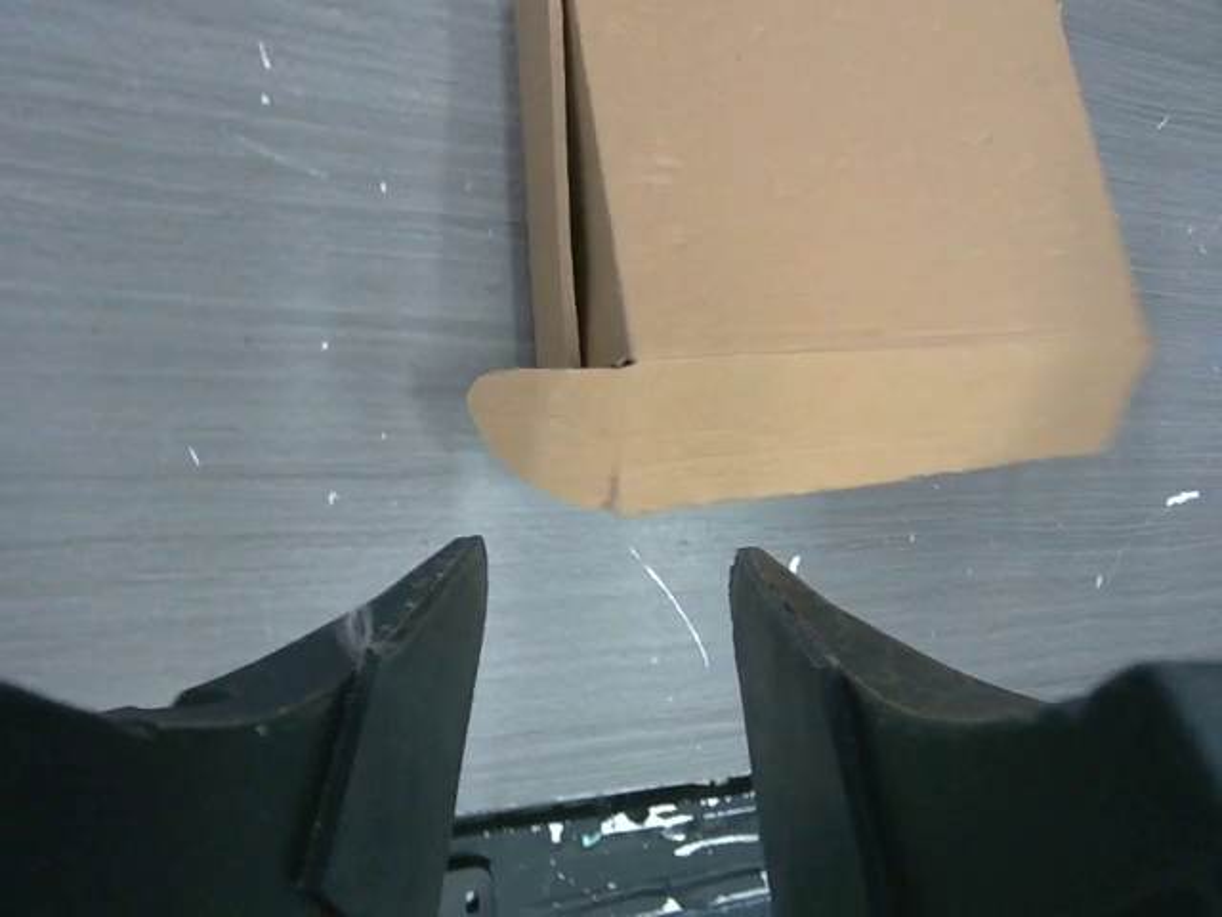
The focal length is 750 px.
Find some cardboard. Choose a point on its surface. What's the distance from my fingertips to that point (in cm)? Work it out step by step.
Where the fingertips would meet: pixel (600, 547), depth ≈ 14.9 cm
Cardboard: pixel (829, 262), depth ≈ 30.3 cm
Ahead = object depth - fingertip depth = 30.3 - 14.9 = 15.4 cm
Right of the fingertips ≈ 9.1 cm
Down from the fingertips ≈ -9.8 cm
Total distance = sqrt(ahead^2 + right^2 + down^2) = sqrt(15.4^2 + 9.1^2 + (-9.8)^2) = 20.4 cm
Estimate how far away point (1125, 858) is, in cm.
4.0
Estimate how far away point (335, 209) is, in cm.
31.5
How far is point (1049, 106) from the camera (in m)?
0.359
